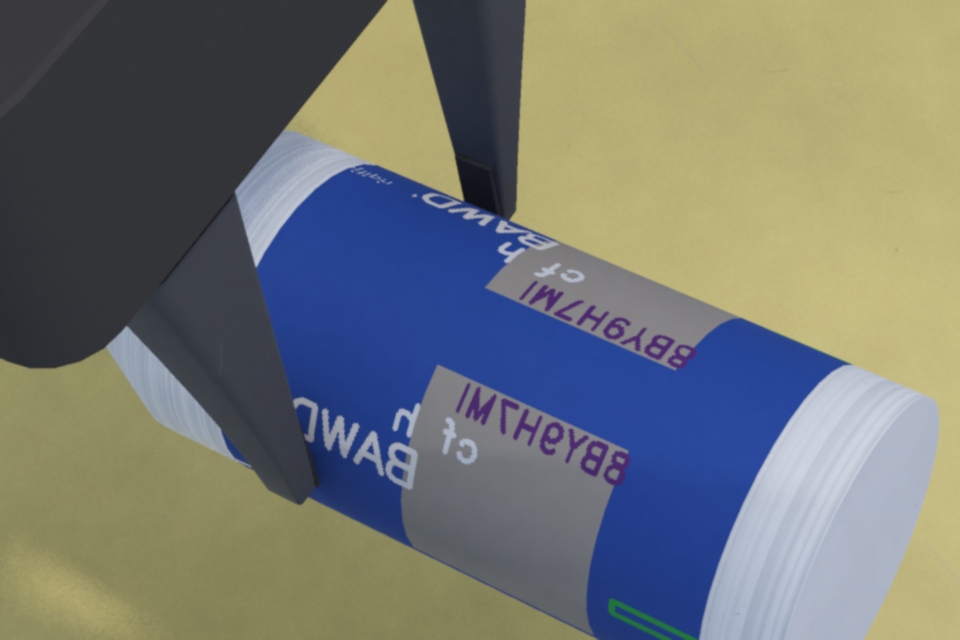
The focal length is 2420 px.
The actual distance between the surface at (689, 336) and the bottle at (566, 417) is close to 2.7cm.
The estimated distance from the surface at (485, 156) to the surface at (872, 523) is 10.2cm.
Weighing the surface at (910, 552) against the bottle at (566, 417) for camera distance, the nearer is the bottle at (566, 417).
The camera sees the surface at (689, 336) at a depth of 42.8cm.
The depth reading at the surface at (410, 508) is 44.1cm.
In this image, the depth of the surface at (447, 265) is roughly 44.1cm.
